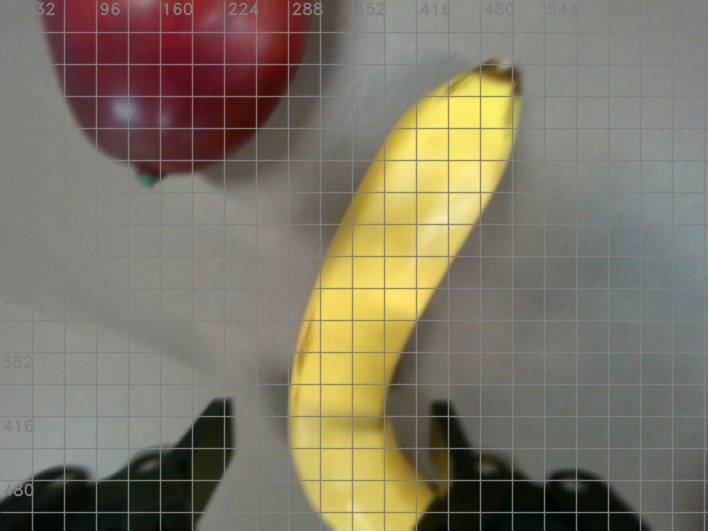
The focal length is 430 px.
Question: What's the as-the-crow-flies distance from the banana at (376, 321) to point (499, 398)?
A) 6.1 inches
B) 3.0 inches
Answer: B) 3.0 inches

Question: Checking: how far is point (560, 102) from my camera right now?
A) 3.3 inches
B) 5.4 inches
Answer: B) 5.4 inches

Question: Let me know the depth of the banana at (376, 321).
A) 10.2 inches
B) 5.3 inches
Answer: B) 5.3 inches

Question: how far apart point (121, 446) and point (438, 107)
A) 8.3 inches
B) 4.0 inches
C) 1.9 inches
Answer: A) 8.3 inches

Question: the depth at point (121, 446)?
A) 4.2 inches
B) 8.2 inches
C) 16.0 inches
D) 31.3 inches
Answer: B) 8.2 inches

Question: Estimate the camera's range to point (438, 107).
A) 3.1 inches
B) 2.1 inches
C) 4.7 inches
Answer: C) 4.7 inches

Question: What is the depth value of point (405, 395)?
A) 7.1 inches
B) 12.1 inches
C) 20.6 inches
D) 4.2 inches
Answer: A) 7.1 inches

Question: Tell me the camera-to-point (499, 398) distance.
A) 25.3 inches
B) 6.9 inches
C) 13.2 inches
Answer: B) 6.9 inches

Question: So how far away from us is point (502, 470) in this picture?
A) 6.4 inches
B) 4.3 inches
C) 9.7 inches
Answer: B) 4.3 inches

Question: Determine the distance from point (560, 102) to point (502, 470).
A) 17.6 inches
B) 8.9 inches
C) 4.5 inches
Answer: C) 4.5 inches

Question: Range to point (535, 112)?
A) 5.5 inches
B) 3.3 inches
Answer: A) 5.5 inches

